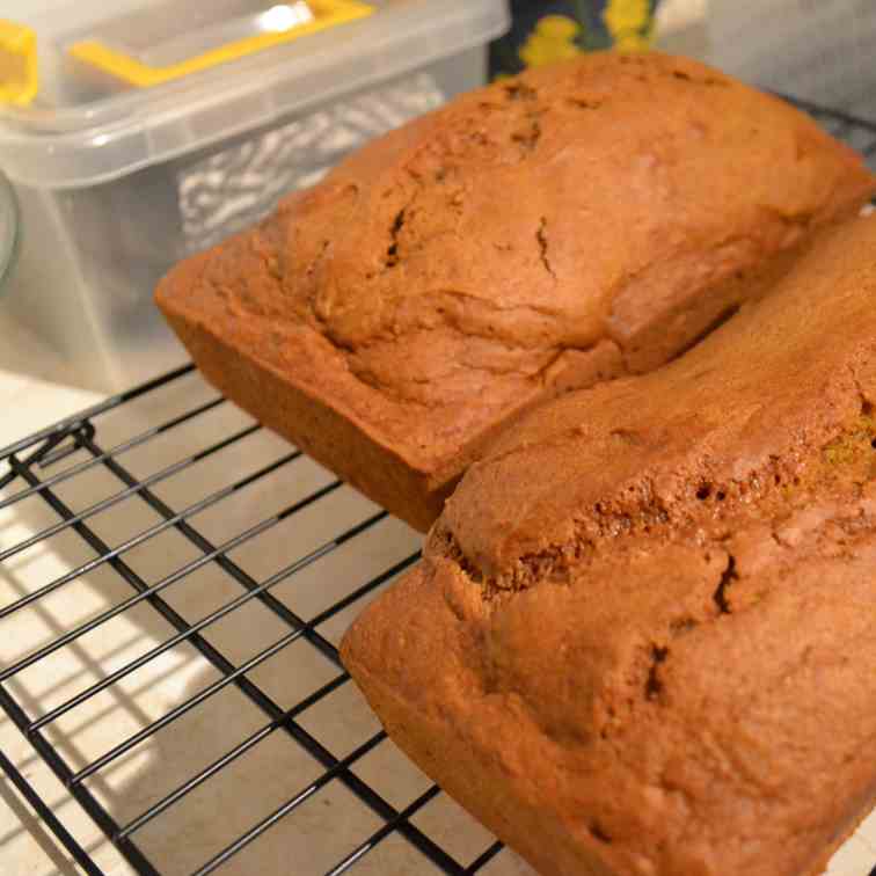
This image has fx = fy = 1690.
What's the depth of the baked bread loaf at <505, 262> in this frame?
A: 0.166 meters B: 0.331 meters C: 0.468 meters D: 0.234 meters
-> C
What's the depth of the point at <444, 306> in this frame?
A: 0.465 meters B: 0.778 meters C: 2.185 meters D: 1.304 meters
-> A
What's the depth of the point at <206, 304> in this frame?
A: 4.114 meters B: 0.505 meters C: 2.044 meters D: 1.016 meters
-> B
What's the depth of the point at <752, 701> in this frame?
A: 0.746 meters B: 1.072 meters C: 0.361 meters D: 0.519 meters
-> C
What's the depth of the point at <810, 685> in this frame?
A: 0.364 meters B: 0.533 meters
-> A
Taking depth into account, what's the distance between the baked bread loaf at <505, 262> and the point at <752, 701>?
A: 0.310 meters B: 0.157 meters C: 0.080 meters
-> B
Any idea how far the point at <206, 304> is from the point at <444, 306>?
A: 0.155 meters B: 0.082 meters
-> B
